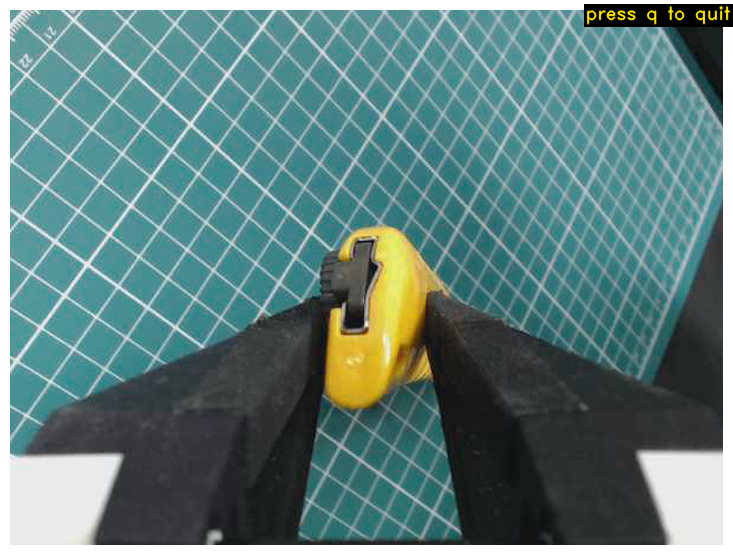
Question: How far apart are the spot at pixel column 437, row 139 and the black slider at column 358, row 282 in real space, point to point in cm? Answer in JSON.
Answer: {"estimate_cm": 14.1}

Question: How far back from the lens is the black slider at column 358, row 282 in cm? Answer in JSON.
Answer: {"estimate_cm": 13.7}

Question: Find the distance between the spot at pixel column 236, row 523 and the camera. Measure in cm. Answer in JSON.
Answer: {"estimate_cm": 7.5}

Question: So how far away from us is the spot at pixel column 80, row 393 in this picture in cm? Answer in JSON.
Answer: {"estimate_cm": 19.6}

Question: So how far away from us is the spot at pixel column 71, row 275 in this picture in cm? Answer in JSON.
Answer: {"estimate_cm": 19.4}

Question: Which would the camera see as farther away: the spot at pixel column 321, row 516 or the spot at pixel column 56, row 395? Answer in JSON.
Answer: {"estimate": "spot at pixel column 321, row 516"}

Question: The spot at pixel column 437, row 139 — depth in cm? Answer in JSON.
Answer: {"estimate_cm": 26.7}

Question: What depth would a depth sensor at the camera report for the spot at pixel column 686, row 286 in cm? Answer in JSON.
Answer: {"estimate_cm": 36.6}

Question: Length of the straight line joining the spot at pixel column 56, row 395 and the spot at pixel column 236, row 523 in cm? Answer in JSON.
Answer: {"estimate_cm": 13.5}

